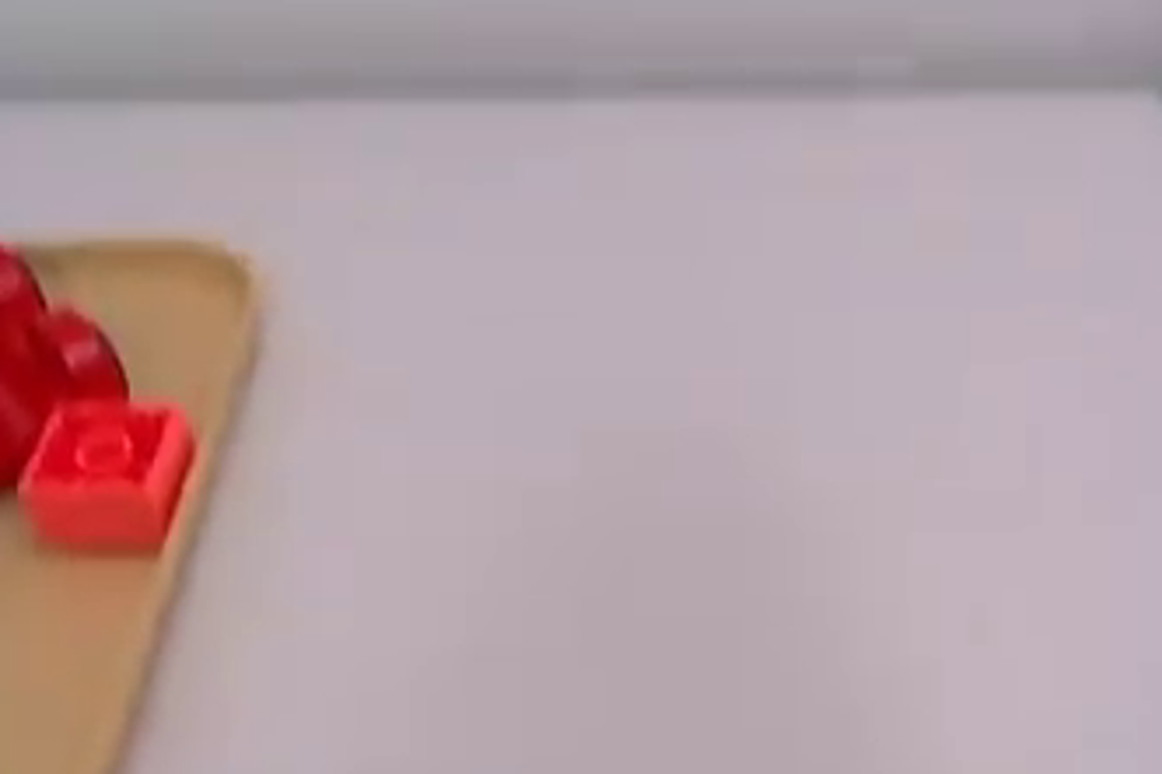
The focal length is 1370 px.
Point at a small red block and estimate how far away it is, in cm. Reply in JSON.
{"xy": [99, 488], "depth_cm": 32.1}
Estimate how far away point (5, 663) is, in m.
0.309
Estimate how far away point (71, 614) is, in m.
0.320
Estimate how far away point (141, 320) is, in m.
0.411
